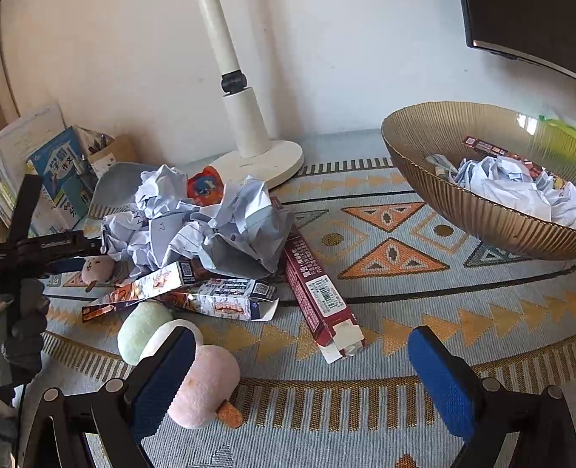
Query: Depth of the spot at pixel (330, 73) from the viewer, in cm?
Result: Around 34.8 centimetres
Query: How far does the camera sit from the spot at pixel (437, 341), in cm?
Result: Around 8.1 centimetres
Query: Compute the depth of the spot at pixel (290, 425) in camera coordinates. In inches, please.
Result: Around 4.6 inches
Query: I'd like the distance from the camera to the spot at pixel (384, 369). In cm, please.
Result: Around 13.0 centimetres
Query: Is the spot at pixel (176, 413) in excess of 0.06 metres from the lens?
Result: Yep
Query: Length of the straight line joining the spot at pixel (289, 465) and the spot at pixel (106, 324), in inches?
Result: Around 8.6 inches
